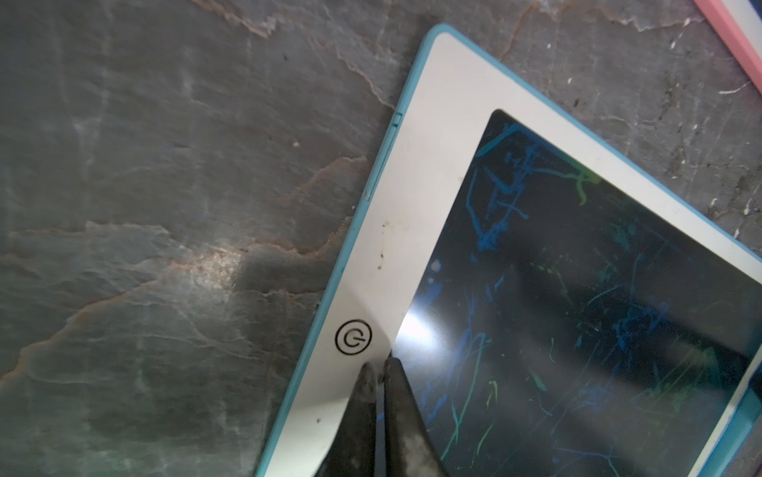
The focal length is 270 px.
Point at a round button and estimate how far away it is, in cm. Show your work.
Position in the image: (353, 338)
Edges: (336, 345), (370, 328)
Size in pixels = sqrt((370 - 336)**2 + (345 - 328)**2) = 38 px
Real size ~ 1.3 cm
Depth = focal length * real size / size in pixels = 270 * 1.3 / 38 = 9.2 cm
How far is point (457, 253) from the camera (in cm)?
9.5
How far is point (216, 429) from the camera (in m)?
0.089
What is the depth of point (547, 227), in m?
0.102
